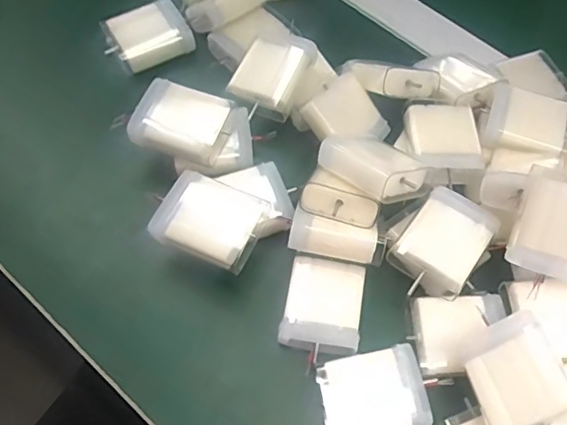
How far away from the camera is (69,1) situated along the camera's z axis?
0.482m

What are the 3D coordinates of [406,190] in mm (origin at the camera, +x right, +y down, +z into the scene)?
(67, -12, 287)

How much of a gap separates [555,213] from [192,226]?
183 mm

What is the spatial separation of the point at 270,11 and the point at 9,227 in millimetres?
221

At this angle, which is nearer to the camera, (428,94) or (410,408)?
(410,408)

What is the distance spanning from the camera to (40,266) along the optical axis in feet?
1.026

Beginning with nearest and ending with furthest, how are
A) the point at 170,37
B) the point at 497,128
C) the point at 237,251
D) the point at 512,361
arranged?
the point at 512,361, the point at 237,251, the point at 497,128, the point at 170,37

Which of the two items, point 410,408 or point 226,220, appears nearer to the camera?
point 410,408

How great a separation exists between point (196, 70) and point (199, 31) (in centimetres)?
2.8

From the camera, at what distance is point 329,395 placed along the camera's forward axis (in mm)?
263

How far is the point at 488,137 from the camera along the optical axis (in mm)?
315

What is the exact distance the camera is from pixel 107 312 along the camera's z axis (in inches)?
12.08

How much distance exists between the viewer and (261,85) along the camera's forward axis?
33.4cm

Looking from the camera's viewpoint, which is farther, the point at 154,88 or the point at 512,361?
the point at 154,88

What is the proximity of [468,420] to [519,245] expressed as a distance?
90mm

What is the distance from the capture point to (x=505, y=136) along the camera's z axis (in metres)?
0.314

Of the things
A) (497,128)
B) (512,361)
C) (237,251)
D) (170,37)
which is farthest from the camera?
(170,37)

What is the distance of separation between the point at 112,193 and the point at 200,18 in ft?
0.451

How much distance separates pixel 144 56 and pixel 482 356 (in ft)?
0.900

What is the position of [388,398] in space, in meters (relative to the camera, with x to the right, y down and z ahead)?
(0.051, 0.091, 0.258)

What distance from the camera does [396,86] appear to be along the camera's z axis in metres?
0.322

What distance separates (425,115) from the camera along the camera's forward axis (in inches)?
12.52

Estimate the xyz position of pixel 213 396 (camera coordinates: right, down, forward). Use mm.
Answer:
(-37, 97, 286)
